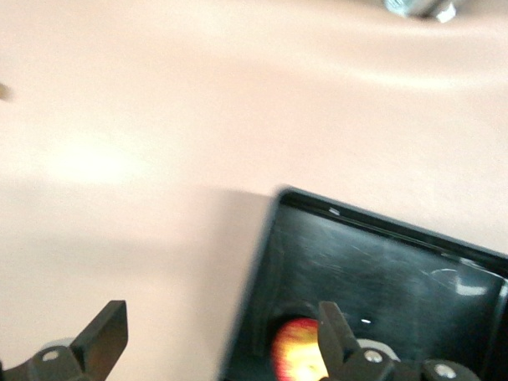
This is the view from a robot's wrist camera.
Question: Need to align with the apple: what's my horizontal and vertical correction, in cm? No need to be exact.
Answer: right 6, down 11

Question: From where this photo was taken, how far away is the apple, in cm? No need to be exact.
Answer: 31

